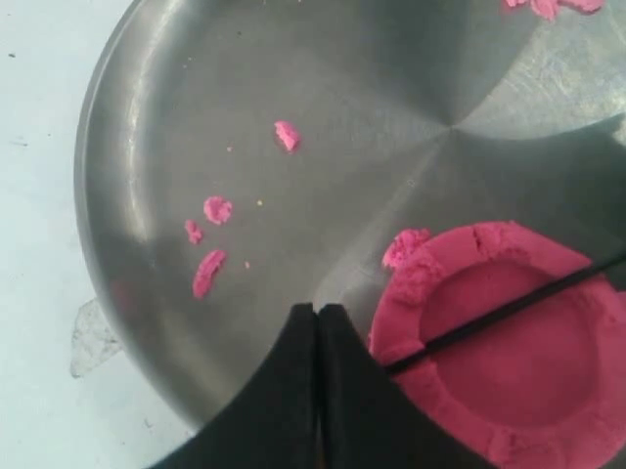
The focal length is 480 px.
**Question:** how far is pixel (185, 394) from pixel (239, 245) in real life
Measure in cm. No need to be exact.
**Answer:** Roughly 5 cm.

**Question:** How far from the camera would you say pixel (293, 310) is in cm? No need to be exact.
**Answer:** Roughly 11 cm.

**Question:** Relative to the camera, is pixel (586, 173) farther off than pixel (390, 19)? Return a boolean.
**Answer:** False

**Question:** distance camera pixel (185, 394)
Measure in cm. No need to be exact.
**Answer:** Roughly 14 cm.

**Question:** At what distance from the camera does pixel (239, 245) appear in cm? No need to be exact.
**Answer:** Roughly 16 cm.

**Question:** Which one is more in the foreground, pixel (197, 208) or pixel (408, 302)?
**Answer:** Pixel (408, 302).

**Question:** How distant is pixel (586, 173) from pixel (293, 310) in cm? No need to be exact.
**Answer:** Roughly 12 cm.

